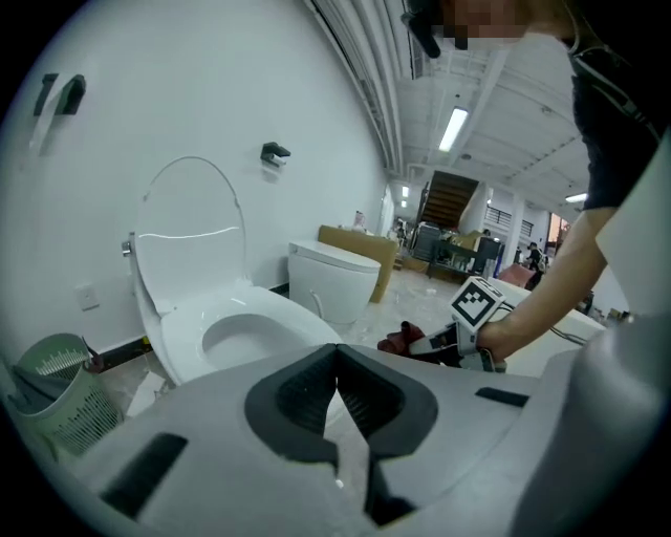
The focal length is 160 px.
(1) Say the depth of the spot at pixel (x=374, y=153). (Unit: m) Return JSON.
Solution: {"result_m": 2.77}
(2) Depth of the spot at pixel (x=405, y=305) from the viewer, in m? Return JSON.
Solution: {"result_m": 1.68}
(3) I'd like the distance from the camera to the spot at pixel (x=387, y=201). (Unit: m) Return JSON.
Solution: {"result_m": 4.65}
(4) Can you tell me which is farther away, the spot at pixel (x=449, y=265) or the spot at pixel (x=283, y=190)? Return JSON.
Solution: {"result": "spot at pixel (x=449, y=265)"}
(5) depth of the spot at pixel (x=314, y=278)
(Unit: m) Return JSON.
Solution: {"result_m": 1.12}
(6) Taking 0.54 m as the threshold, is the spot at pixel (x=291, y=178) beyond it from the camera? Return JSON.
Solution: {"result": true}
